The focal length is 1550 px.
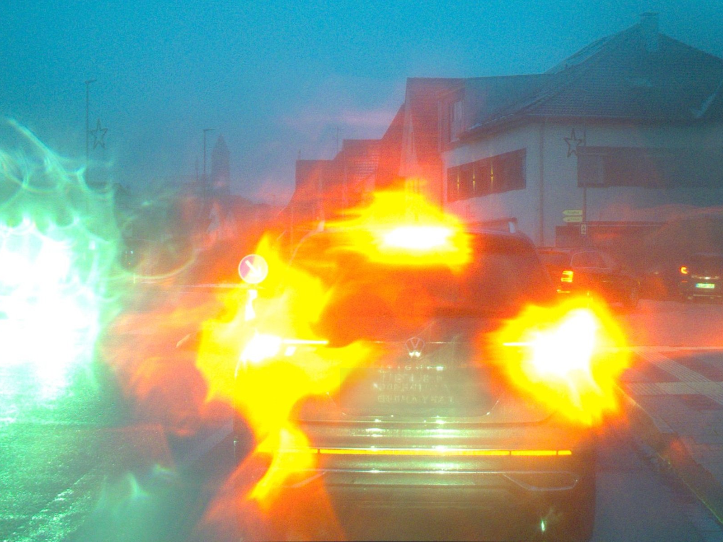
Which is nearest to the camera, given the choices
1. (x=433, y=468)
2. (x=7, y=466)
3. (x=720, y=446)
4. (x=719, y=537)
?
(x=433, y=468)

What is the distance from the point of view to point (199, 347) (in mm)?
22214

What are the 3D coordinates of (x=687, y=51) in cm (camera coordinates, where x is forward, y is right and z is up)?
(7270, 1532, 1028)

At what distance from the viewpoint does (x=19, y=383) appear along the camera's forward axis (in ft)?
53.4

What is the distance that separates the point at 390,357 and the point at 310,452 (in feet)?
1.87

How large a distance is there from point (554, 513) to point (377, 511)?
31.8 inches

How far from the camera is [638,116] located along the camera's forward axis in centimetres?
6604

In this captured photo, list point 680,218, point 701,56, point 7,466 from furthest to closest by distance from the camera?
1. point 701,56
2. point 680,218
3. point 7,466

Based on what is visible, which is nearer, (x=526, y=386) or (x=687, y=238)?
(x=526, y=386)

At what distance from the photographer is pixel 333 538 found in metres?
6.96

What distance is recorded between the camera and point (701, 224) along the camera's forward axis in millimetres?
67002

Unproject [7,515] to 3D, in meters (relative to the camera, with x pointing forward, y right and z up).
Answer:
(8.72, -1.99, -1.37)

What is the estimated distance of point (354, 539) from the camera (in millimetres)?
7107

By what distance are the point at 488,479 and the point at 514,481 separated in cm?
12

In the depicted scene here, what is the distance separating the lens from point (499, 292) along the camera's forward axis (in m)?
7.05

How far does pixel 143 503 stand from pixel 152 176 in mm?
13559

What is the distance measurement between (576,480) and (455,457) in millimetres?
571

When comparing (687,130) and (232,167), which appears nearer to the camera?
(232,167)

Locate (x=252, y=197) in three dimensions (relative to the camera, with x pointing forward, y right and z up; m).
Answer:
(22.32, -1.57, 1.05)

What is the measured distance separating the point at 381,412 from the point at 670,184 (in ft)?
201

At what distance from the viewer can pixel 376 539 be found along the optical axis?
7.14 m

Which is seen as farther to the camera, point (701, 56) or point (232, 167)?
point (701, 56)

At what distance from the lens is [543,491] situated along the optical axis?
7.01 m
